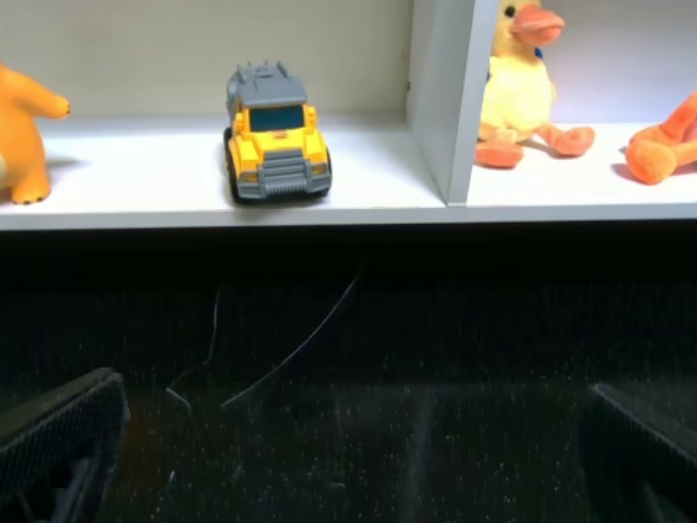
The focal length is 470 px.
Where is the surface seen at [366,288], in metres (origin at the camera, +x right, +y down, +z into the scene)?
(0.014, 0.022, 0.378)

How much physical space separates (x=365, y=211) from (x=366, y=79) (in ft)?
0.632

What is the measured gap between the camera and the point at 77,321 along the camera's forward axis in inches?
13.32

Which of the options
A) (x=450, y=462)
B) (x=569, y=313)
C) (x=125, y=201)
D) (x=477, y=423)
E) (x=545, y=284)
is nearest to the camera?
(x=450, y=462)

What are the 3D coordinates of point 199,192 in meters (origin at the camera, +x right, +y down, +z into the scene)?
(-0.099, -0.046, 0.309)

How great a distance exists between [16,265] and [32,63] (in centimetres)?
18.1

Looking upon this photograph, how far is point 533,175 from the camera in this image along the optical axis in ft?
1.116

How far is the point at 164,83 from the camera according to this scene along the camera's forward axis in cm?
42.2

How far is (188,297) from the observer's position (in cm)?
36.4

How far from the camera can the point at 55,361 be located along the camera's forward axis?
307 millimetres

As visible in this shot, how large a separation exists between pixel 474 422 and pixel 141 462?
18.6 centimetres

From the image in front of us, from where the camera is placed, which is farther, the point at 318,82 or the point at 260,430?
the point at 318,82

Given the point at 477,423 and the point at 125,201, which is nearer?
the point at 477,423

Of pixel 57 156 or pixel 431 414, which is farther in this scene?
pixel 57 156

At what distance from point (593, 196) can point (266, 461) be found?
261mm

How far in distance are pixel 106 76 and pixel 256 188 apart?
25.7 centimetres

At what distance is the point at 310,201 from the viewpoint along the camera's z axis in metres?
0.304

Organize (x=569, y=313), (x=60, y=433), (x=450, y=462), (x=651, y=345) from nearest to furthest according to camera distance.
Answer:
(x=60, y=433), (x=450, y=462), (x=651, y=345), (x=569, y=313)

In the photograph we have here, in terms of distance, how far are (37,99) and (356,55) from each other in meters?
0.258

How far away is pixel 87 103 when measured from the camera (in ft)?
1.400

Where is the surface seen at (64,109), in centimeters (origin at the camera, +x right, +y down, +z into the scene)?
(-18.6, -9.9, 29.7)

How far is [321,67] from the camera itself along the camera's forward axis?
42.5 centimetres

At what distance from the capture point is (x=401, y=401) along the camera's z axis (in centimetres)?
28.4
